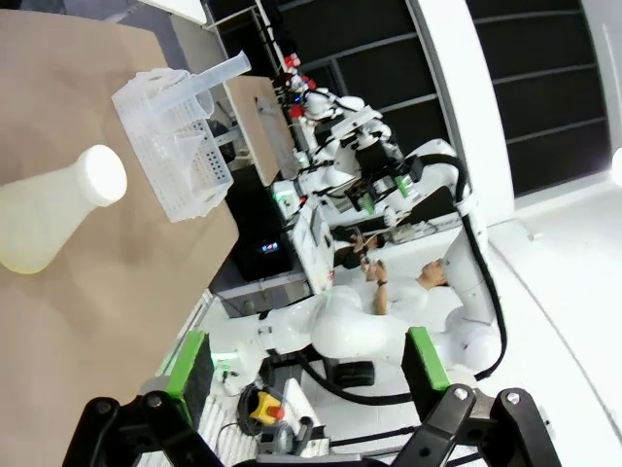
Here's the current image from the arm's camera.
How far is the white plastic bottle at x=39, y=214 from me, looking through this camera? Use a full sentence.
The camera sees the white plastic bottle at x=39, y=214 at a depth of 25.2 centimeters.
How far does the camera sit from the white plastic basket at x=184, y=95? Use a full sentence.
Measured from the camera, the white plastic basket at x=184, y=95 is 60.7 centimeters away.
